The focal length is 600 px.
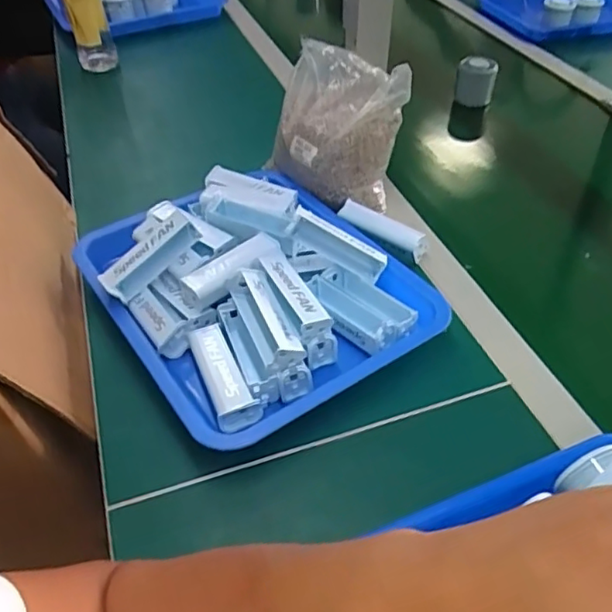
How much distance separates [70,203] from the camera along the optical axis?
0.723 metres

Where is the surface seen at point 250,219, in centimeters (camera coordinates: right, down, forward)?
(-5.7, -8.9, 61.9)

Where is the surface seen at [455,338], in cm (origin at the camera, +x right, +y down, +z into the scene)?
(13.5, 3.0, 53.8)

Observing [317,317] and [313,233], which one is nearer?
[317,317]

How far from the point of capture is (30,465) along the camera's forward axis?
0.481 metres

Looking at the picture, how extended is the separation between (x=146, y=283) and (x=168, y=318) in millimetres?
45

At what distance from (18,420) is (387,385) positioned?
0.953 ft

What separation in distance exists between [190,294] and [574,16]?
0.999 metres

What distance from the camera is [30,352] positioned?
0.475m

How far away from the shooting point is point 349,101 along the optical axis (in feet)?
2.196

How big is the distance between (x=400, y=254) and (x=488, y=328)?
0.127 meters

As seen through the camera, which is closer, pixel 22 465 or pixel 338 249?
pixel 22 465

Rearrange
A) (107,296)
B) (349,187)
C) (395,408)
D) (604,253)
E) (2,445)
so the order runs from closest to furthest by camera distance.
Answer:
(2,445) → (395,408) → (107,296) → (349,187) → (604,253)

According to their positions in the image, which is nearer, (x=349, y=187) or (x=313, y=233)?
(x=313, y=233)

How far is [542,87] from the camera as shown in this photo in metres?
1.603

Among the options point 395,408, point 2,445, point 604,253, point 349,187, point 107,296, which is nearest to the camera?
point 2,445

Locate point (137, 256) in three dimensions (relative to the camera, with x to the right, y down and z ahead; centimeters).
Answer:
(-15.7, -4.7, 56.0)

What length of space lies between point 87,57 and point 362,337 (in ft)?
2.677

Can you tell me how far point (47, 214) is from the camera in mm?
611

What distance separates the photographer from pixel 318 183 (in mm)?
677

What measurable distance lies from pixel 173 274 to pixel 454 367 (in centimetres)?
27.7

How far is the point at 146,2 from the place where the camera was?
46.21 inches

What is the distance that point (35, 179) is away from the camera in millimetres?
628
